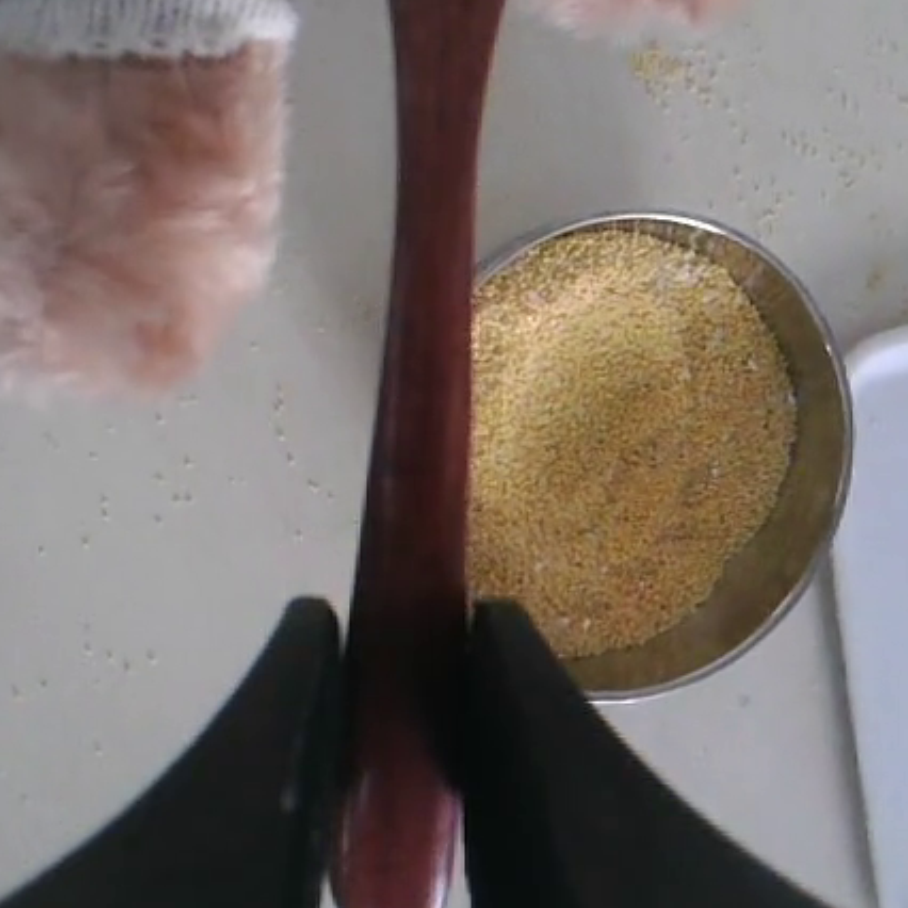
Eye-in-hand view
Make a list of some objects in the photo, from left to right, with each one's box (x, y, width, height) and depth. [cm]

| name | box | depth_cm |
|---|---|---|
| yellow millet grains | [469, 226, 326, 433] | 32.9 |
| metal bowl | [477, 213, 376, 490] | 32.0 |

